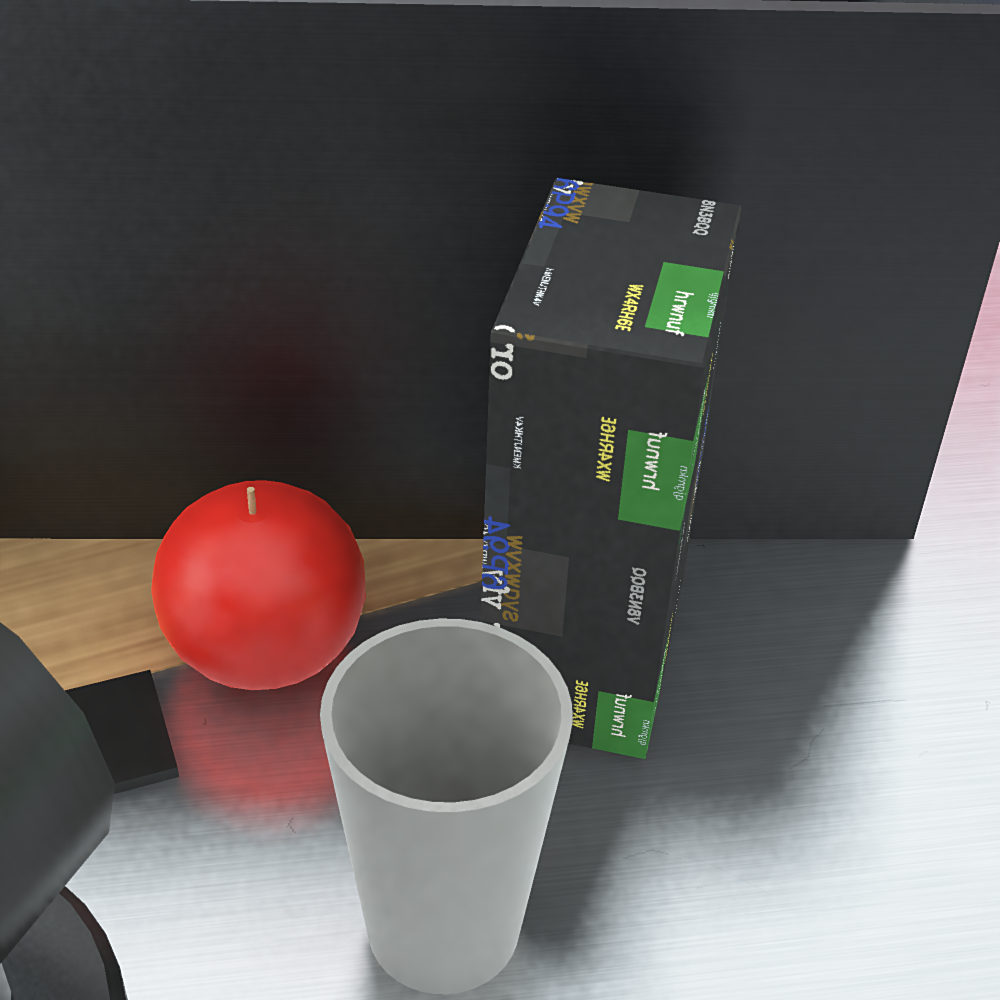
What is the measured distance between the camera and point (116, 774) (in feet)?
1.675

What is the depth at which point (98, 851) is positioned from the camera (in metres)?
0.494

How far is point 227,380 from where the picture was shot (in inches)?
21.76

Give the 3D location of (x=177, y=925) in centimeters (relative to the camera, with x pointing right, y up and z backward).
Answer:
(-10.0, -13.2, -47.5)

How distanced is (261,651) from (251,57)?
189mm

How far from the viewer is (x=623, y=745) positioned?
52.5cm

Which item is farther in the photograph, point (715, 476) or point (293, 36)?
point (715, 476)

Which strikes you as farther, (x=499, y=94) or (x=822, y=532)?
(x=822, y=532)

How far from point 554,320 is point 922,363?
0.620 feet

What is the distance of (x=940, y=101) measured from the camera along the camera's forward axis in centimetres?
48.9

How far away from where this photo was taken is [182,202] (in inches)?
19.84

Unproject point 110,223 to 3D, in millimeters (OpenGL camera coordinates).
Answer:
(-129, 92, -508)

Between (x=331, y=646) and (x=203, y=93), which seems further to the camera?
(x=331, y=646)

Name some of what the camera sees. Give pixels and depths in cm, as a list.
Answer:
- cup (445, 746): 46.0 cm

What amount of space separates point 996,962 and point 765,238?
9.63 inches

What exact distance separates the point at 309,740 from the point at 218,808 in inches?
1.58

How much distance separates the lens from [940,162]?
50.4 centimetres

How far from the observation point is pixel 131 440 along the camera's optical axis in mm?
569
